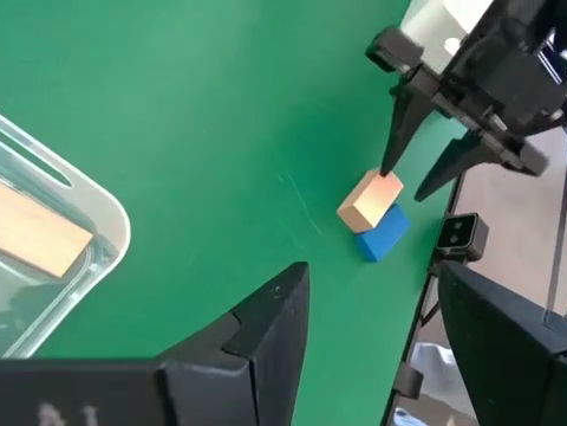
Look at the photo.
**I need to know whether the small blue block at <376, 241> is less than 12 cm from the hand's fingertips.**
No

